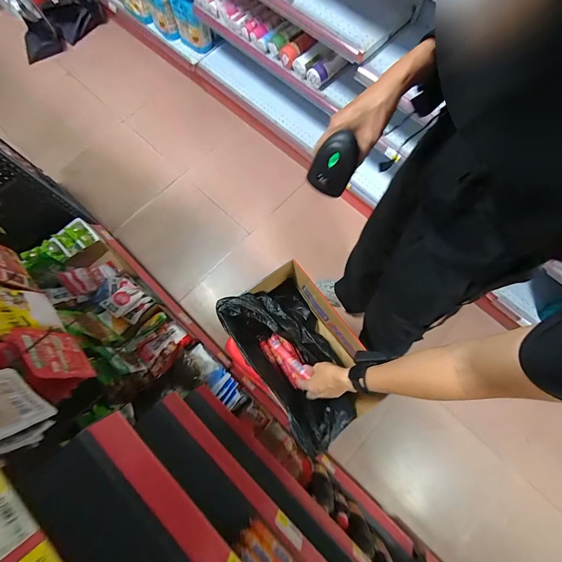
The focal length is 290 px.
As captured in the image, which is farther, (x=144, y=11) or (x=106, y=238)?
(x=144, y=11)

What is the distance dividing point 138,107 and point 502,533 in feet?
8.528

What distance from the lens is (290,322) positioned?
27.77 inches

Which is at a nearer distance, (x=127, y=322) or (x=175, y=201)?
(x=127, y=322)

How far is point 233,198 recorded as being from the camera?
1429 millimetres

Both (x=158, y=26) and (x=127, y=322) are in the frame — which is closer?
(x=127, y=322)

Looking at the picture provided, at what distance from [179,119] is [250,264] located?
859 millimetres

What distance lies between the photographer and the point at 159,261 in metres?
1.279

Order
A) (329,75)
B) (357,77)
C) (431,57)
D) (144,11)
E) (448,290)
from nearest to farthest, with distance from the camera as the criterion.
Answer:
1. (431,57)
2. (448,290)
3. (357,77)
4. (329,75)
5. (144,11)

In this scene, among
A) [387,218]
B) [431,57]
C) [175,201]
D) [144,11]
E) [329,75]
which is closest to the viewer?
[431,57]

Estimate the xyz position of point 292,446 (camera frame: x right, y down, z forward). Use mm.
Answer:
(41, 575, 1002)

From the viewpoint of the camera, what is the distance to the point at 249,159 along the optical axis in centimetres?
150.1

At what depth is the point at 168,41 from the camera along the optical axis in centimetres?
153.6

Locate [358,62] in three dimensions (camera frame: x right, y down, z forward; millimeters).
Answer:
(261, -732, 964)

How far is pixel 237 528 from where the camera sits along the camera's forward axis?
471mm

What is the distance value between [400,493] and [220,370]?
0.891 metres

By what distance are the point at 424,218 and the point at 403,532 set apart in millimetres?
1120

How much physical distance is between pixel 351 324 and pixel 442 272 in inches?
31.69

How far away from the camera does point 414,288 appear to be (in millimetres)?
616

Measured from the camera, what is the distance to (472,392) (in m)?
0.349

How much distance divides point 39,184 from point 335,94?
118.8 cm

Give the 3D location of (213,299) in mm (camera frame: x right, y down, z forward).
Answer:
(-317, 85, 1347)

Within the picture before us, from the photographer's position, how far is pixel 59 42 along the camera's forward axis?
5.660 feet
